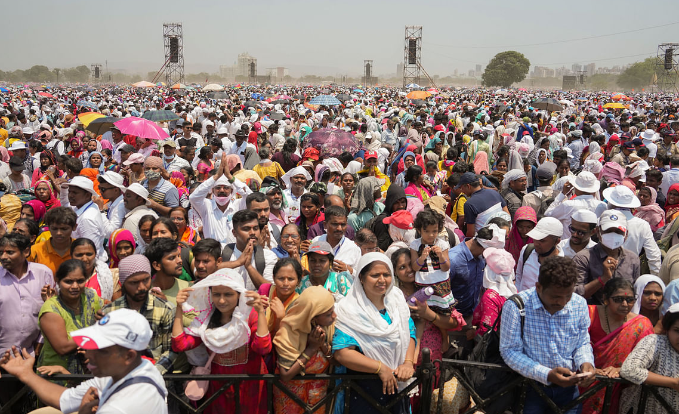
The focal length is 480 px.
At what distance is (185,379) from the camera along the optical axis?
290cm

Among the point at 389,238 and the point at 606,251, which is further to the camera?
the point at 389,238

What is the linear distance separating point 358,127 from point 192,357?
10384mm

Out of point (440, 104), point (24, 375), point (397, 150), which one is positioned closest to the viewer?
point (24, 375)

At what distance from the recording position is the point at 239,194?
546 cm

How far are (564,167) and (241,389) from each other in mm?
5771

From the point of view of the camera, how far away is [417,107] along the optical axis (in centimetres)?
2252

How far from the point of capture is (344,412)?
2.99m

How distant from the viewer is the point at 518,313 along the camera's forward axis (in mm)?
2898

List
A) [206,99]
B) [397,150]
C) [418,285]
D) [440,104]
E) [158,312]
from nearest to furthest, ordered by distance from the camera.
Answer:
[158,312] < [418,285] < [397,150] < [440,104] < [206,99]

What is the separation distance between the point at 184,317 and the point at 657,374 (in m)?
2.87

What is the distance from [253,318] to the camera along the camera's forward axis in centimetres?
291

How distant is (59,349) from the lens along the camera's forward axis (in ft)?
9.46

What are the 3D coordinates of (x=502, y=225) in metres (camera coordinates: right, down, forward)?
(1.42, 0.16, 4.18)

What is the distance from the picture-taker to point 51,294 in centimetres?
324

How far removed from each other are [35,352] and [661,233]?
6.30 meters

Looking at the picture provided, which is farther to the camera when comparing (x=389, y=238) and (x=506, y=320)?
(x=389, y=238)

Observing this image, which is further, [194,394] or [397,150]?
[397,150]

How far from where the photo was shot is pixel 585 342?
291 centimetres

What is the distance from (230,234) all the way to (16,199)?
8.97ft

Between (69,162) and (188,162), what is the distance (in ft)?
7.03

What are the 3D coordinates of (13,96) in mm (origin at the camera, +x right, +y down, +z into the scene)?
(-19955, -6738, 29295)

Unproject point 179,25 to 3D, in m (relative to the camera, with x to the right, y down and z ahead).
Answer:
(-18.41, -20.89, 55.31)
